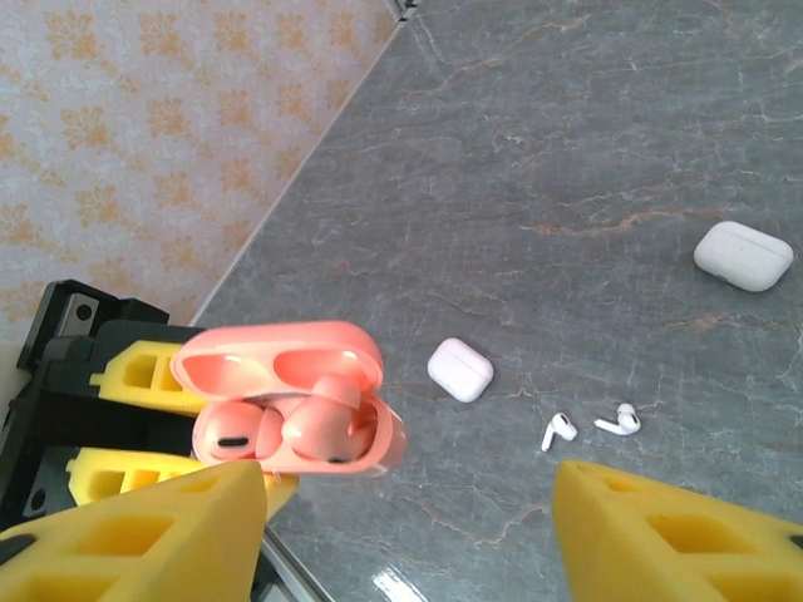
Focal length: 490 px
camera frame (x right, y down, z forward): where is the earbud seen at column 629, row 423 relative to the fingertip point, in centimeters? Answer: (16.6, 5.9, 27.2)
